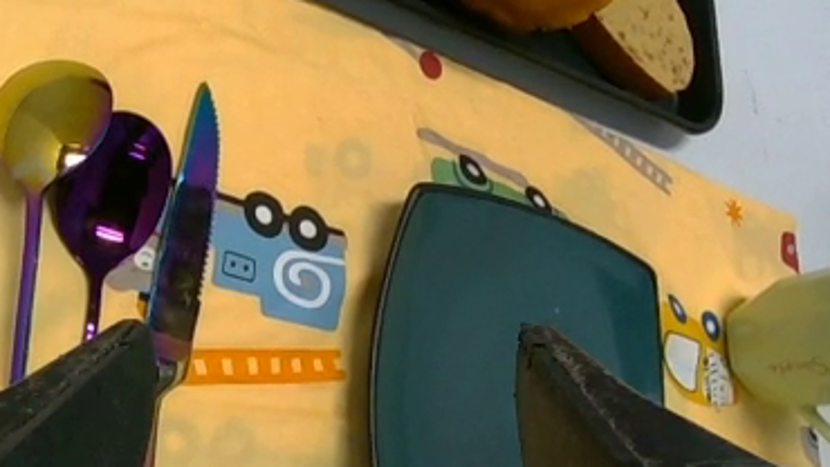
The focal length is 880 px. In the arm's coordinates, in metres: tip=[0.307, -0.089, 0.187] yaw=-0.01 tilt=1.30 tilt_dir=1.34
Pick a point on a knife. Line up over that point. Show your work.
Knife: at (185, 225)
Going straight down, the gripper lands at: (12, 437)
Gap right in the image ≈ 0.051 m
Gap up in the image ≈ 0.082 m
Image right, in the arm's axes = (cos(yaw), sin(yaw)) = (cos(-0.01), sin(-0.01)) = (1.000, -0.010)
Image up, in the arm's axes = (-sin(yaw), cos(yaw)) = (0.010, 1.000)
Move = gap right × image right + gap up × image up = 0.051 × (1.000, -0.010) + 0.082 × (0.010, 1.000) = (0.052, 0.081) m
New position = tip + move = (0.307, -0.089) + (0.052, 0.081) = (0.359, -0.008) m
Length of the move = √(0.052² + 0.081²) = 0.096 m
Lined up already (within 0.02 m)? 0.096 ≥ 0.02, so no
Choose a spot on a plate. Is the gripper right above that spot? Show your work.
Plate: at (454, 394)
Going straight down, the gripper lands at: (12, 437)
Gap right in the image ≈ 0.173 m
Gap up in the image ≈ 0.030 m
Image right, in the arm's axes = (cos(yaw), sin(yaw)) = (cos(-0.01), sin(-0.01)) = (1.000, -0.010)
Image up, in the arm's axes = (-sin(yaw), cos(yaw)) = (0.010, 1.000)
Move = gap right × image right + gap up × image up = 0.173 × (1.000, -0.010) + 0.030 × (0.010, 1.000) = (0.173, 0.028) m
New position = tip + move = (0.307, -0.089) + (0.173, 0.028) = (0.480, -0.061) m
Length of the move = √(0.173² + 0.028²) = 0.175 m
Lined up (within 0.02 m)? 0.175 ≥ 0.02, so no
